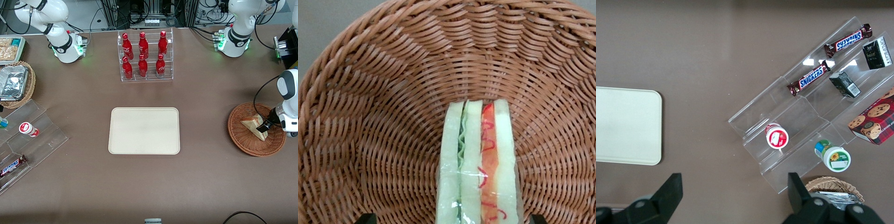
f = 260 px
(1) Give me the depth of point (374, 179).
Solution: 24.1 centimetres
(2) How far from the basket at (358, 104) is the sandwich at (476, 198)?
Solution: 12.7 centimetres
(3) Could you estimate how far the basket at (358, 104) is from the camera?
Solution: 22.4 centimetres
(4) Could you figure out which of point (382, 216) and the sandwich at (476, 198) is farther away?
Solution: Point (382, 216)
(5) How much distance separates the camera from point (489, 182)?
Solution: 16.1 centimetres
